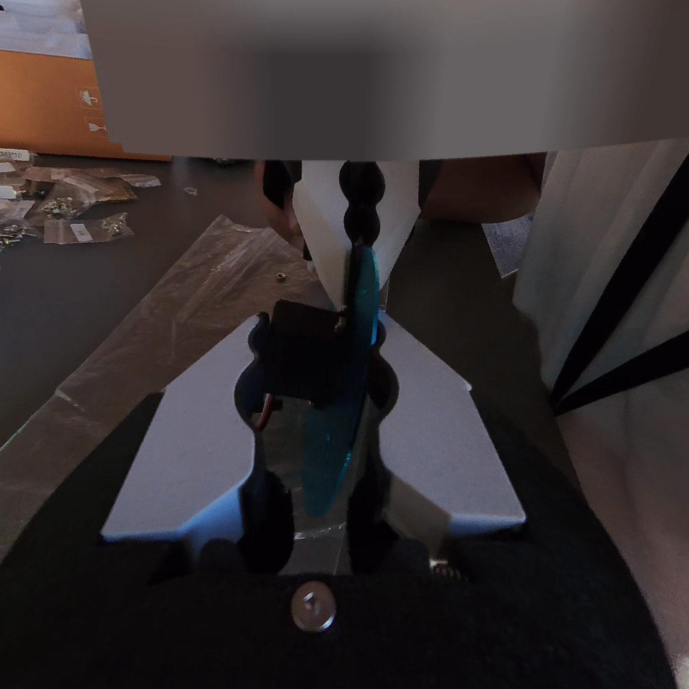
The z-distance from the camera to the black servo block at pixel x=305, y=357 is 14.4 centimeters.
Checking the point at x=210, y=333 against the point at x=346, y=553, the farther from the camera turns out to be the point at x=210, y=333.
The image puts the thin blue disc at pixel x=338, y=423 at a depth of 13.9 centimeters.
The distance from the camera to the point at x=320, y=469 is 15.3 centimeters.
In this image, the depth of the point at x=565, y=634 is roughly 5.2 centimeters.
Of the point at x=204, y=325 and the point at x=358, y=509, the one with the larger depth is the point at x=204, y=325.
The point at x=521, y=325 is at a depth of 32.6 centimeters.
